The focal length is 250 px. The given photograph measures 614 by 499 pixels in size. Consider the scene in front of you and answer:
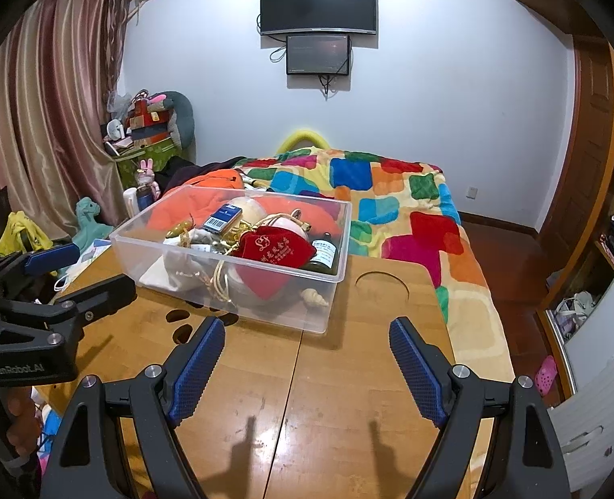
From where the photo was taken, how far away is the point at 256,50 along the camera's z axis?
4.064 feet

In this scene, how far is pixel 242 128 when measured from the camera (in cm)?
160.6

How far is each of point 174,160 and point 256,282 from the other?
1255mm

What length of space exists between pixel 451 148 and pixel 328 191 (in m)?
1.258

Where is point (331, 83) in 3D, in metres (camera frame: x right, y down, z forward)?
(0.158, -1.071, 1.334)

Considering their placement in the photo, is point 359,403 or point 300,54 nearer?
point 359,403

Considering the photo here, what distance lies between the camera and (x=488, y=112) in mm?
1186

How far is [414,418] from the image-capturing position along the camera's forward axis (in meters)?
0.154

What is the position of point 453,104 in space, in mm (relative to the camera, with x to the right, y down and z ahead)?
(976, -975, 1241)

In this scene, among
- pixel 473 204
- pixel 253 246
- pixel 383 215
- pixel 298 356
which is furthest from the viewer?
pixel 473 204

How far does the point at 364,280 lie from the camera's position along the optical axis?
303 millimetres

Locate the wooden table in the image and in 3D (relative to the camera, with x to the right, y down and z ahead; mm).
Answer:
[350,411], at (34, 127, 163)

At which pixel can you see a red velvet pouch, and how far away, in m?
(275,249), 0.246 m

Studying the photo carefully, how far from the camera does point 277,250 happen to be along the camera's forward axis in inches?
9.70

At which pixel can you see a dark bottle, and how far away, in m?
(324, 253), 0.265 m

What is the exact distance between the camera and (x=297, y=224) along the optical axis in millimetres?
289

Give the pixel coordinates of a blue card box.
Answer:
(223, 217)

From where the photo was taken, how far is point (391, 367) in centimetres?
19.9

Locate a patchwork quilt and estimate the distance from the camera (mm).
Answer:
(390, 190), 724 mm

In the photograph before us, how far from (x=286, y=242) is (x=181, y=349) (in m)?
0.179

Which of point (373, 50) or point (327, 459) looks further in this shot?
point (373, 50)

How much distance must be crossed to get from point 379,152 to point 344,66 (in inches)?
25.30

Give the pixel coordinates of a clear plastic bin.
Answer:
(330, 295)
